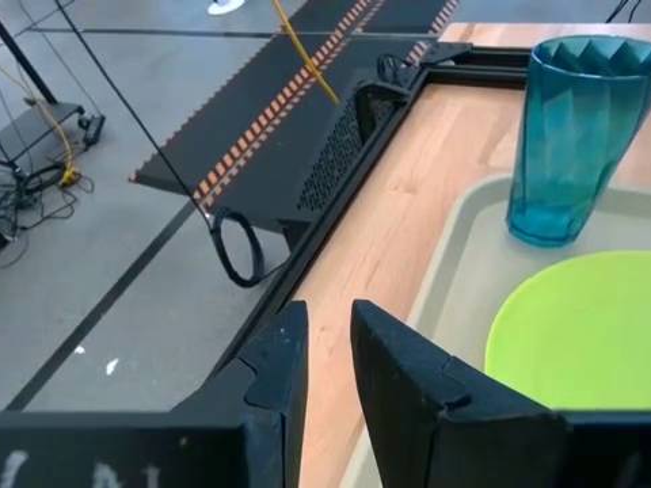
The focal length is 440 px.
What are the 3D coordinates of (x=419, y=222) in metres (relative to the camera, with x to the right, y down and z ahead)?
(0.100, -0.022, 0.476)

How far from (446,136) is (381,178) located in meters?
0.105

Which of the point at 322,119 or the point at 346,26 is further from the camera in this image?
the point at 346,26

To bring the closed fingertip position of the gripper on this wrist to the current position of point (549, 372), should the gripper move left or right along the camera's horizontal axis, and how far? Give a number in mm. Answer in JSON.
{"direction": "right", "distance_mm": 166}

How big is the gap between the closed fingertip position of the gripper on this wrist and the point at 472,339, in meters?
0.300

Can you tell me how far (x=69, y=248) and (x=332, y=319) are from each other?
1884mm

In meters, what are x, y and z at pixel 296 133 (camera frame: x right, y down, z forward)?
(-0.141, -0.521, 2.071)

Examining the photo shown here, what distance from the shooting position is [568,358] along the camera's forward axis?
346mm

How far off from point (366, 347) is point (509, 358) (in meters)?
0.291

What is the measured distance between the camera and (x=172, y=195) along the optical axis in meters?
2.000

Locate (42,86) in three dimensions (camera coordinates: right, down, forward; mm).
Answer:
(-1757, -983, 2592)

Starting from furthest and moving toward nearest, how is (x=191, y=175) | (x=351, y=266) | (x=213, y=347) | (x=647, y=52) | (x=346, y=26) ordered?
(x=346, y=26)
(x=191, y=175)
(x=213, y=347)
(x=351, y=266)
(x=647, y=52)

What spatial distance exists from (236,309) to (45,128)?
1854 millimetres

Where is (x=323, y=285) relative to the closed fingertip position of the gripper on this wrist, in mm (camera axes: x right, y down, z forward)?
(-5, 22, 334)

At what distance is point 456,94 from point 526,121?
0.281 m

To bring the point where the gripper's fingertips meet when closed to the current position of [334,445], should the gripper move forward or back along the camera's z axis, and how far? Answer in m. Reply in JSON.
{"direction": "forward", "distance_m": 0.228}

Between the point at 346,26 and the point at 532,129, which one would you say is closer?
the point at 532,129

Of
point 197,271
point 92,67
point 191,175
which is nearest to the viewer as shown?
point 197,271

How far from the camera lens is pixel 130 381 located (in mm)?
1394

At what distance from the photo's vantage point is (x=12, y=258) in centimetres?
193.1

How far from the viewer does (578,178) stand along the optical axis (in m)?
0.350

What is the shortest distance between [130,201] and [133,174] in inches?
7.94

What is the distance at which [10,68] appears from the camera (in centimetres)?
290.2

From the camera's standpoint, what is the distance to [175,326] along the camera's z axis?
1.511 m

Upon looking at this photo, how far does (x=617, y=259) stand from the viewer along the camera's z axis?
0.386 m

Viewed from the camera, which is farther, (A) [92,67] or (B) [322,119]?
(A) [92,67]

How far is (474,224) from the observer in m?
0.459
